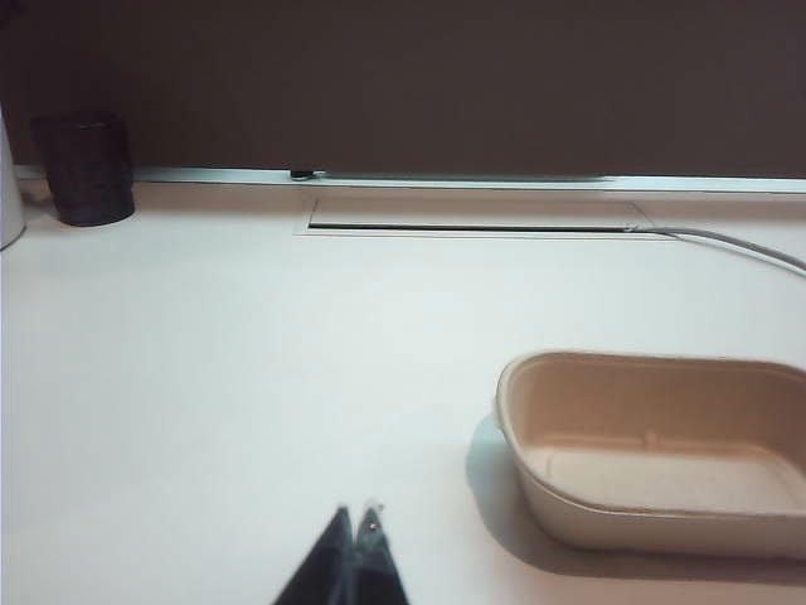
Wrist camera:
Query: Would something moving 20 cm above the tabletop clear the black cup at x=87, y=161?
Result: yep
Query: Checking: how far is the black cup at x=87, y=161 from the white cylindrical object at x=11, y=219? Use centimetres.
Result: about 8.8 cm
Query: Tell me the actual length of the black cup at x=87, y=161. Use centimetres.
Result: about 11.5 cm
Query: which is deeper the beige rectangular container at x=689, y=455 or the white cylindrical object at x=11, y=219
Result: the white cylindrical object
